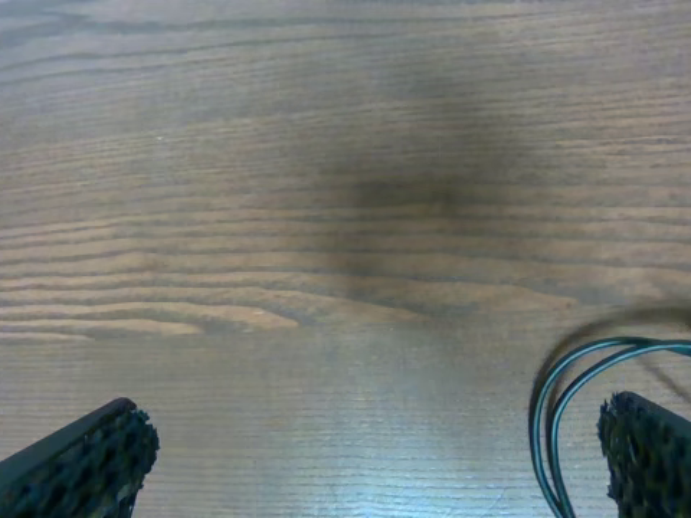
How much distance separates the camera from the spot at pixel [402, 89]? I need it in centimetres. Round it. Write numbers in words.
thirty centimetres
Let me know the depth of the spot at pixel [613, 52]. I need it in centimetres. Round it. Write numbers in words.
twenty-eight centimetres
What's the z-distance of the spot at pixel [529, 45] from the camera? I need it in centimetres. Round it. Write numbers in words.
twenty-nine centimetres
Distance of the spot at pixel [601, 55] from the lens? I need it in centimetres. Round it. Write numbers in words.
twenty-eight centimetres
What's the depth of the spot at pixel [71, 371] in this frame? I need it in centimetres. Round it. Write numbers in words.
thirty centimetres
